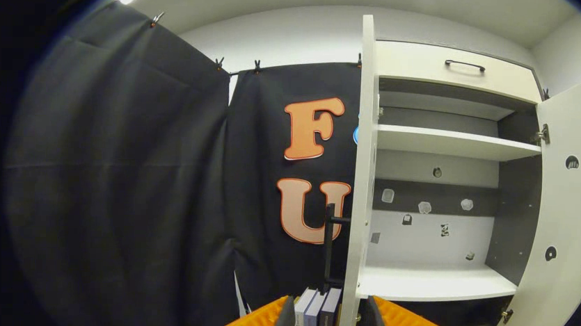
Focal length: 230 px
Between the point at [458, 71] and the point at [340, 98], the one that lies farther from the camera is the point at [340, 98].
The distance from the camera to the point at [261, 113] is 1.069 meters.
When the point at [308, 190] and the point at [468, 153] are compared by camera distance, the farther is the point at [308, 190].
The point at [500, 274] appears at a camera distance of 0.391 meters.
The point at [338, 268] is at a depth of 0.854 meters.
distance from the point at [468, 153] to the point at [261, 113] is roughly 0.906 meters
Measured point to point, the point at [500, 274] and the point at [308, 190] are 0.862 meters apart.
The point at [458, 71] and the point at [338, 268] sit about 0.952 meters from each other.
